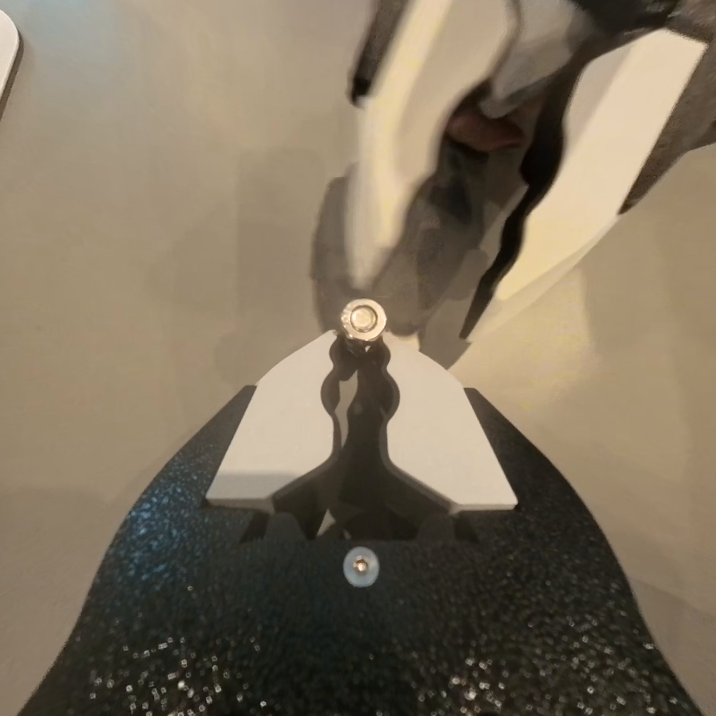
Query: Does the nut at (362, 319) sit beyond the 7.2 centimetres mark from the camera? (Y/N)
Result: Y.
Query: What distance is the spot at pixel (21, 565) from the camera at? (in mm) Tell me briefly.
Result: The distance between the lens and the spot at pixel (21, 565) is 124 millimetres.
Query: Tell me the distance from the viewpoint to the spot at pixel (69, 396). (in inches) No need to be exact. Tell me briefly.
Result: The spot at pixel (69, 396) is at a depth of 5 inches.
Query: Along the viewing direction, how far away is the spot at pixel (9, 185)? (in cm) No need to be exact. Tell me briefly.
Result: The camera sees the spot at pixel (9, 185) at a depth of 16 centimetres.
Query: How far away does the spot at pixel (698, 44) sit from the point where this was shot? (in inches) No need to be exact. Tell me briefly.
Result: Looking through the camera, the spot at pixel (698, 44) is about 3 inches away.
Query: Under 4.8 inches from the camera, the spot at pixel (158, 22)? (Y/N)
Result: N.
